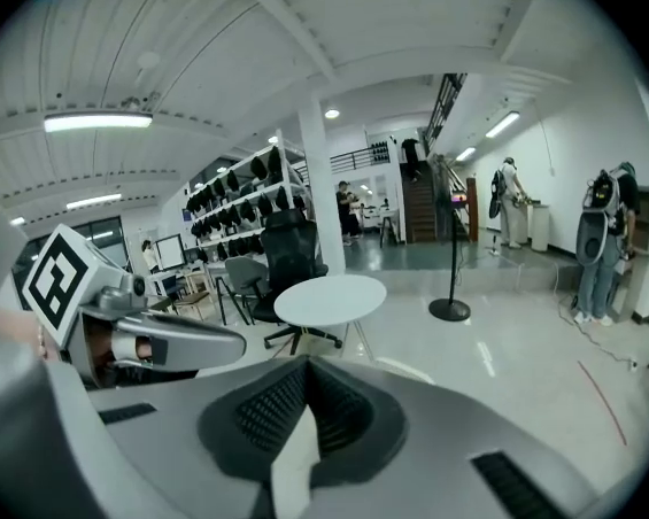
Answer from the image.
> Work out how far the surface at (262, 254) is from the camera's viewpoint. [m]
1.99m
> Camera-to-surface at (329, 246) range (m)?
2.12m
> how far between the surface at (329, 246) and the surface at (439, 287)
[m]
1.41m
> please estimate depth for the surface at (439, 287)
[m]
1.83m
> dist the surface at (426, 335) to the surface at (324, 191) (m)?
1.82m
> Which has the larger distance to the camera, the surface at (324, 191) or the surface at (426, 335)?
the surface at (324, 191)
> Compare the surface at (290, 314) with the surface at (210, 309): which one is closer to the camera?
the surface at (290, 314)
